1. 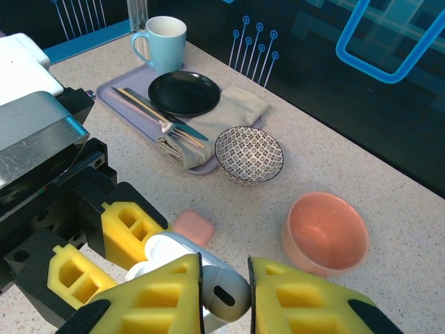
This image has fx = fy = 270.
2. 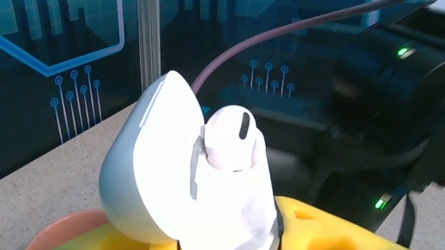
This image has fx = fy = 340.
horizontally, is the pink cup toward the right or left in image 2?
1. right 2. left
2.
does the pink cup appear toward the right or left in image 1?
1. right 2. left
1.
